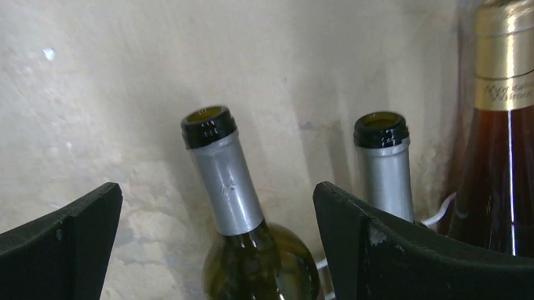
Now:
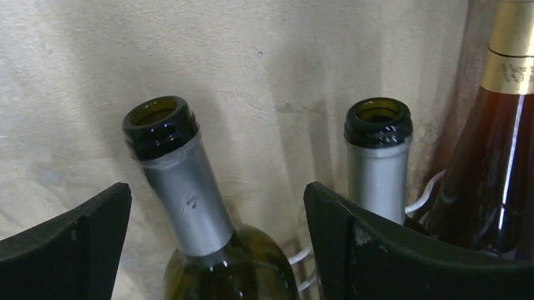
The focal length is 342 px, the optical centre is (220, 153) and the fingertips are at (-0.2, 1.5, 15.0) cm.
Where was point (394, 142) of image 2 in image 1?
[393, 142]
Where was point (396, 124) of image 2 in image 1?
[395, 127]
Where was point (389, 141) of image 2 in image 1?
[389, 142]
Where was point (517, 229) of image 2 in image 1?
[530, 245]
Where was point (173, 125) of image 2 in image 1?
[217, 122]
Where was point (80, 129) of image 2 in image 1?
[145, 136]
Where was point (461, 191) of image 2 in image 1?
[472, 206]
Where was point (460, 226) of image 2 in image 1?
[477, 240]
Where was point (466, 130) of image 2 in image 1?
[469, 147]
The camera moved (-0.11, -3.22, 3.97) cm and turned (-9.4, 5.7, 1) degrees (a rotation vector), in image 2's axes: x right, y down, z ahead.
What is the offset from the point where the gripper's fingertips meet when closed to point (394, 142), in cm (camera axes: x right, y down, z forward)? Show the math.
Same point in image 1: (393, 142)
Lens distortion: small
Corrected for the turn = (393, 142) rotated by (9.4, -5.7, -1) degrees = (354, 84)
Disparity in y = 84 - 142 = -58 px
Pixels from centre = 84 - 153 = -69 px
Depth = (focal length * move down - pixels from centre * move ahead) / disparity = (342 * (-3.22) - (-69) * 3.97) / (-58) = (-1101.24 - (-273.93)) / (-58) = -827.31 / (-58) = 14.3 cm
Right of the camera = (x - centre x) * depth / focal length = (394 - 220) * 14.3 / 342 = 7.3 cm
Down from the camera = (y - centre y) * depth / focal length = (142 - 153) * 14.3 / 342 = -0.5 cm
Offset = (right, down, depth) - fingertips = (7.3, -0.5, 14.3) - (-0.2, 1.5, 15.0) = (7.5, -2.0, -0.7) cm
Would the fingertips close on that exact spot? no
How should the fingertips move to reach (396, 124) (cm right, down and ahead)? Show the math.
Same point in image 1: (395, 127)
Lens distortion: small
Corrected for the turn = (395, 127) rotated by (9.4, -5.7, -1) degrees = (357, 69)
Disparity in y = 69 - 124 = -55 px
Pixels from centre = 69 - 153 = -84 px
Depth = (focal length * move down - pixels from centre * move ahead) / disparity = (342 * (-3.22) - (-84) * 3.97) / (-55) = (-1101.24 - (-333.48)) / (-55) = -767.76 / (-55) = 14.0 cm
Right of the camera = (x - centre x) * depth / focal length = (396 - 220) * 14.0 / 342 = 7.2 cm
Down from the camera = (y - centre y) * depth / focal length = (124 - 153) * 14.0 / 342 = -1.2 cm
Offset = (right, down, depth) - fingertips = (7.2, -1.2, 14.0) - (-0.2, 1.5, 15.0) = (7.4, -2.7, -1.0) cm
Would the fingertips close on that exact spot? no
